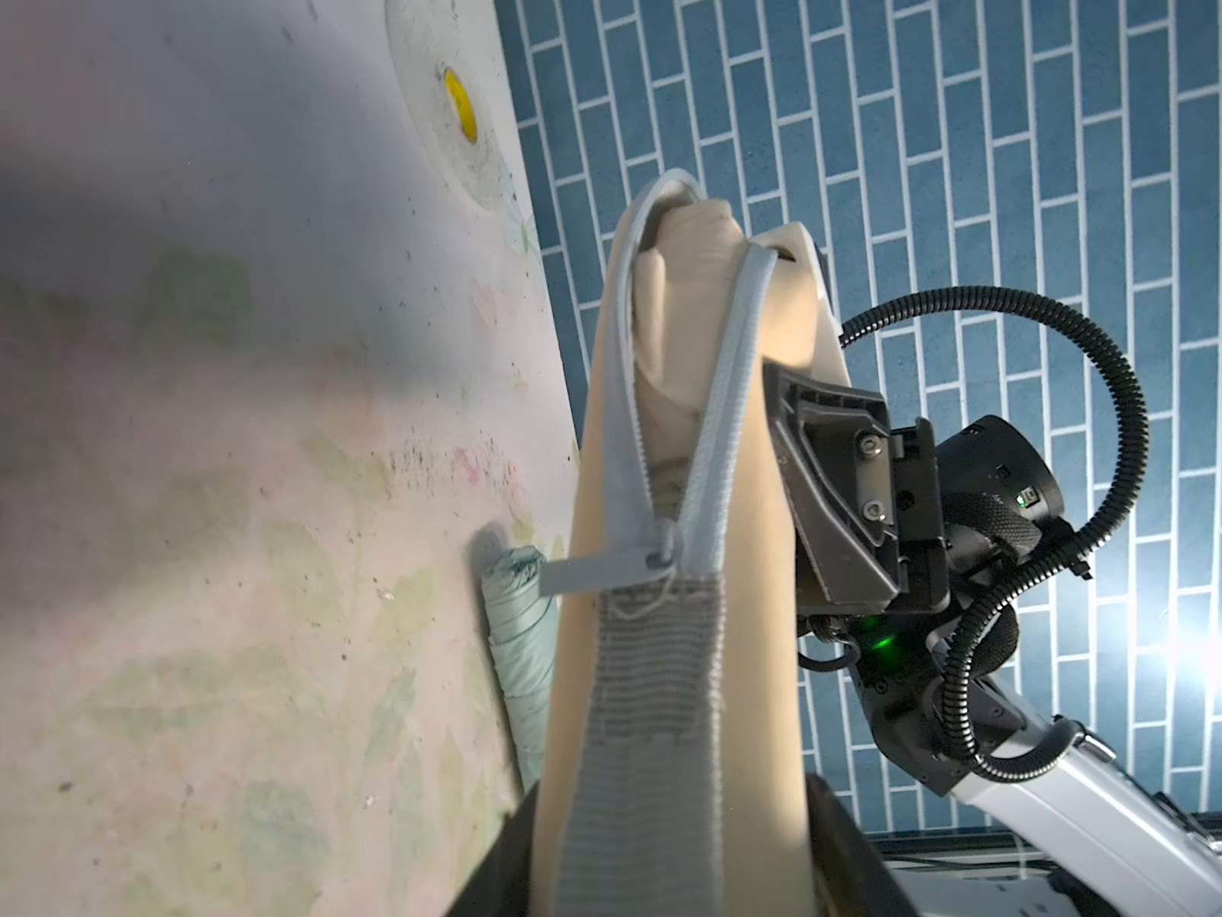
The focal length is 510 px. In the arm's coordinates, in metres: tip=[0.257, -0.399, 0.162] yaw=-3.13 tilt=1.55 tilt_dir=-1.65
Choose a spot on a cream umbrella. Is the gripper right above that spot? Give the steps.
Cream umbrella: at (682, 319)
Going straight down, the gripper lands at: (13, 865)
Offset right in the picture ≈ -0.061 m, ignoring height (the point only appears right of the landing spot because of the viewpoint)
Offset up in the picture ≈ 0.062 m
Picture right, in the arm's axes = (cos(yaw), sin(yaw)) = (cos(-3.13), sin(-3.13)) = (-1.000, -0.012)
Picture up, in the arm's axes = (-sin(yaw), cos(yaw)) = (0.012, -1.000)
Move = offset right · picture right + offset up · picture up = -0.061 · (-1.000, -0.012) + 0.062 · (0.012, -1.000) = (0.062, -0.061) m
New position = tip + move = (0.257, -0.399) + (0.062, -0.061) = (0.319, -0.460) m
Distance to move = √(0.062² + (-0.061)²) = 0.087 m
Lined up (within 0.02 m)? 0.087 ≥ 0.02, so no
